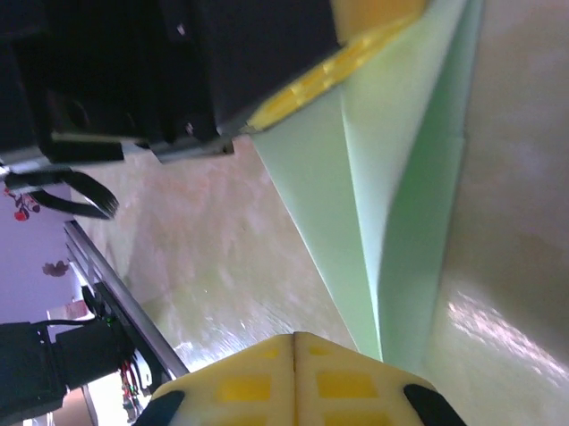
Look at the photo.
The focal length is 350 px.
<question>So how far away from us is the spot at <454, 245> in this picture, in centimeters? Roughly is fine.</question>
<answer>11 centimeters.</answer>
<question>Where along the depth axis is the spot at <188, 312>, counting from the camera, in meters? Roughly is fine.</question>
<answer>0.27 meters.</answer>
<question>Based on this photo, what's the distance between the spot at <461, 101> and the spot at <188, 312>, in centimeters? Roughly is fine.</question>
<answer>24 centimeters.</answer>
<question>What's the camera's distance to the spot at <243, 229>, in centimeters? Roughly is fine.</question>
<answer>19 centimeters.</answer>
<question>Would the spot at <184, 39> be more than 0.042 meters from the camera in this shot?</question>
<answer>Yes.</answer>
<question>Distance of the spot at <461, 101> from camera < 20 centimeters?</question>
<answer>Yes.</answer>
